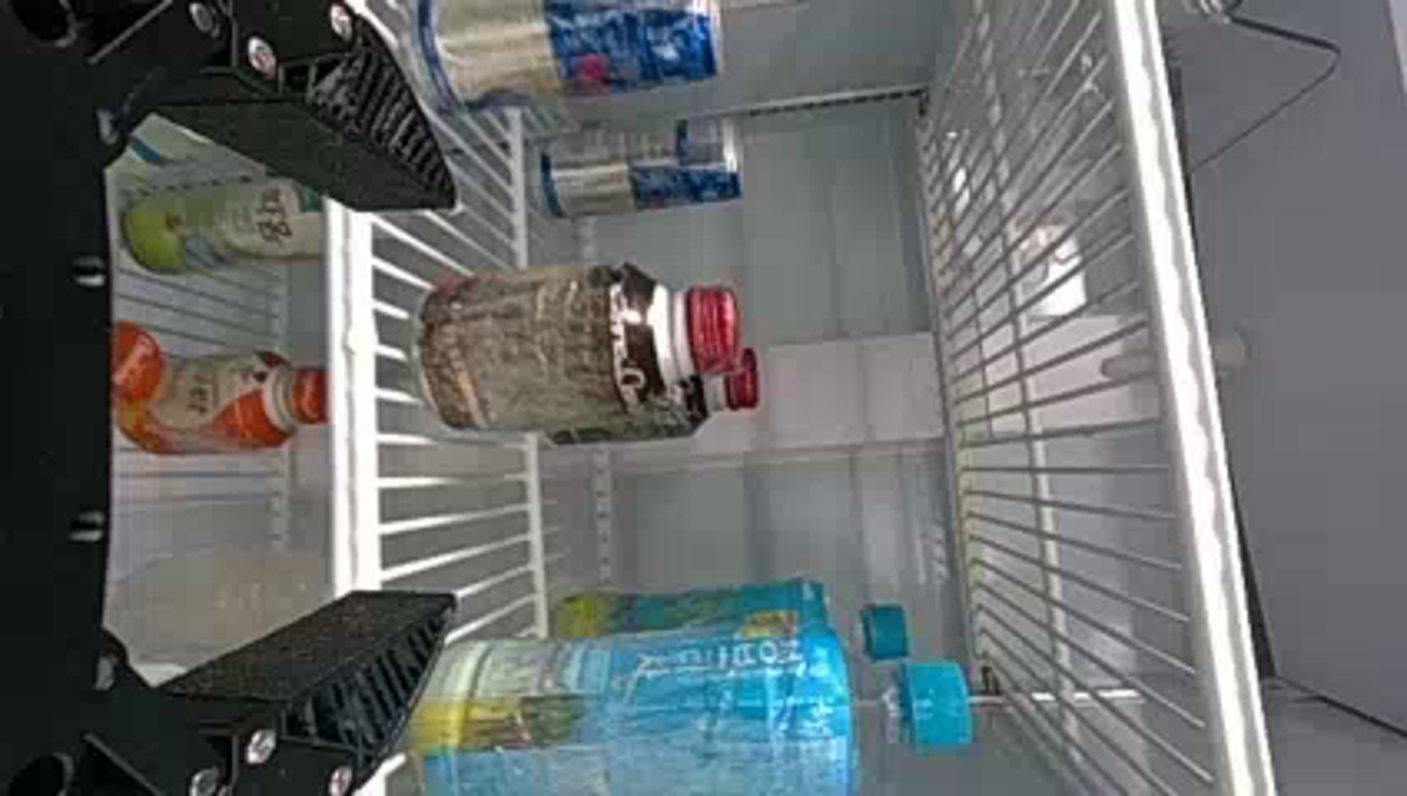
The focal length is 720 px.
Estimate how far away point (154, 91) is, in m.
0.098
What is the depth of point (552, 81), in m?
0.309
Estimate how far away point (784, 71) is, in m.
0.527
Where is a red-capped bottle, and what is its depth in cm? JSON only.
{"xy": [204, 406], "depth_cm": 44.4}
